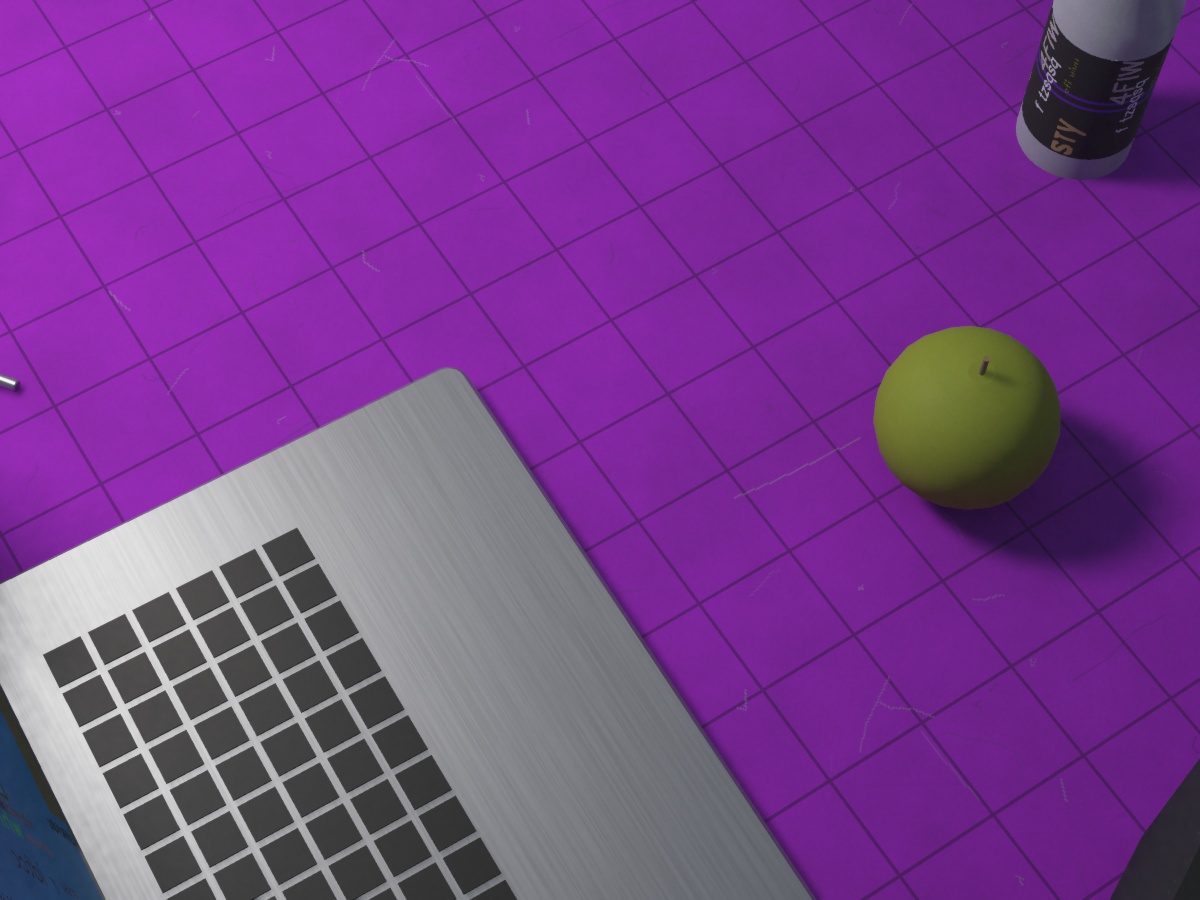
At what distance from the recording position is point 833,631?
0.813m

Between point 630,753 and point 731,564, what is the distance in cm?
9.8

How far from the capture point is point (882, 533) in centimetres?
83.6

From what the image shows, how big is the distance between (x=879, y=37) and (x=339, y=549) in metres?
0.373

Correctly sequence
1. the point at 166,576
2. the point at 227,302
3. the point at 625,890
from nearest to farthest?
the point at 625,890, the point at 166,576, the point at 227,302

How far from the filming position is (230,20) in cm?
97.0

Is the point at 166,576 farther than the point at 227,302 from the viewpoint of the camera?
No

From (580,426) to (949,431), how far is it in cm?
16.1

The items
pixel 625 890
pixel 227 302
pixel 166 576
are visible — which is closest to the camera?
pixel 625 890

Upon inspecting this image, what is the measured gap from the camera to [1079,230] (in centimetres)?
91.5

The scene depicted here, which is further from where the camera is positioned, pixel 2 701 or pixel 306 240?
pixel 306 240

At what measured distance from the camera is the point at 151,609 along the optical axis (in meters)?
0.799

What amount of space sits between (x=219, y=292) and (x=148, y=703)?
0.202 meters

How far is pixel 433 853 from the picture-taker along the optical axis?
0.752 m

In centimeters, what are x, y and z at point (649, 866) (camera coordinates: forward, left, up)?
(75.0, -1.8, -15.5)

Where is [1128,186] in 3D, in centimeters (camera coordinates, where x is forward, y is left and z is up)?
(92.8, -24.4, 12.1)

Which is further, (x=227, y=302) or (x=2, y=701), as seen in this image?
(x=227, y=302)

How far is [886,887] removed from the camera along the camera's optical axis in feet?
2.493

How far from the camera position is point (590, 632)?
31.41 inches

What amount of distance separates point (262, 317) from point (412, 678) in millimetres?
192

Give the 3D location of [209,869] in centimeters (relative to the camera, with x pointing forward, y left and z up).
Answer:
(74.7, 14.5, -15.6)

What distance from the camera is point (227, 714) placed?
777mm

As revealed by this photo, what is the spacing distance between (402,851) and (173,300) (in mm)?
280
